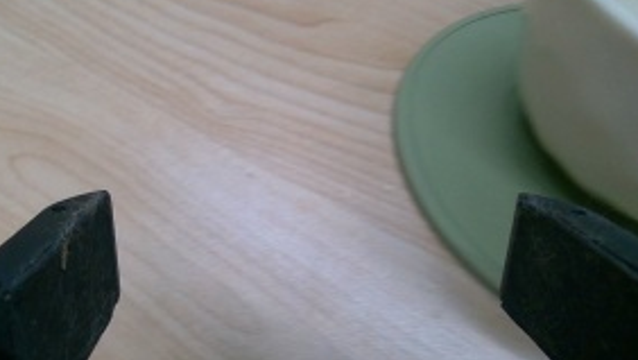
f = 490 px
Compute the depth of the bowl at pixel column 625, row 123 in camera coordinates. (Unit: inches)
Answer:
approx. 4.7 in
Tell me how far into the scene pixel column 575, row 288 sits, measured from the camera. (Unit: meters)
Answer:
approx. 0.083 m
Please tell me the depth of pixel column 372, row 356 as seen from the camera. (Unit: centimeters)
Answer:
approx. 13.1 cm
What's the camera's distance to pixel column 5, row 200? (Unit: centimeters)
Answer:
approx. 14.8 cm
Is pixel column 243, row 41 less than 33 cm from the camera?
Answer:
yep
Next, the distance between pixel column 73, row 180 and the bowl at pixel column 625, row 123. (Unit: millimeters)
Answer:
approx. 155 mm
